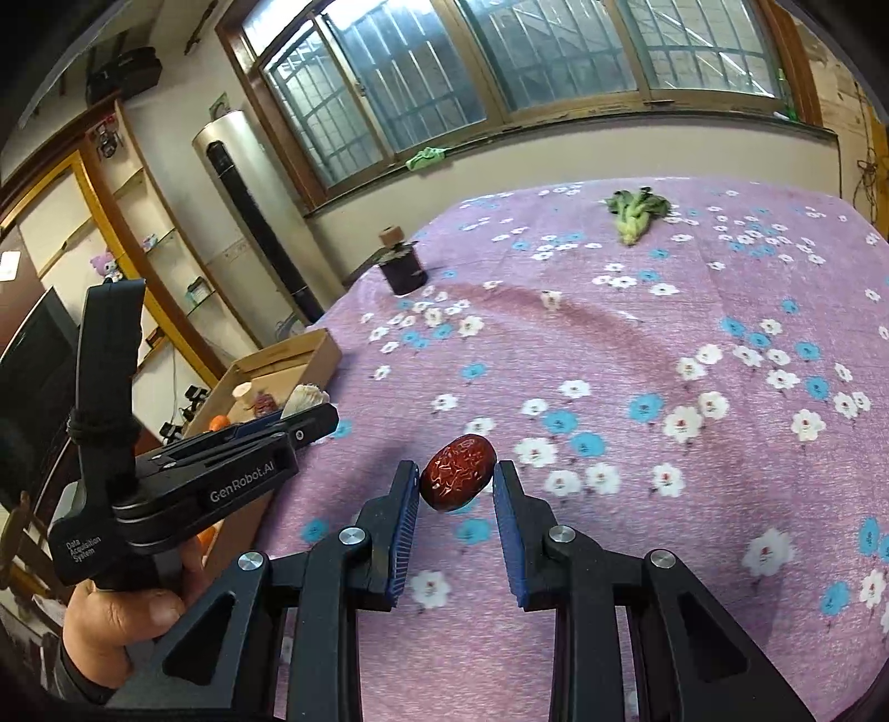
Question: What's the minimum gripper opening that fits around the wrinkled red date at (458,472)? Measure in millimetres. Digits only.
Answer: 21

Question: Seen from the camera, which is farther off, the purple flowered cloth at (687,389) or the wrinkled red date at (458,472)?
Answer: purple flowered cloth

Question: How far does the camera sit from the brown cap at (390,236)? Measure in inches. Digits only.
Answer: 16.9

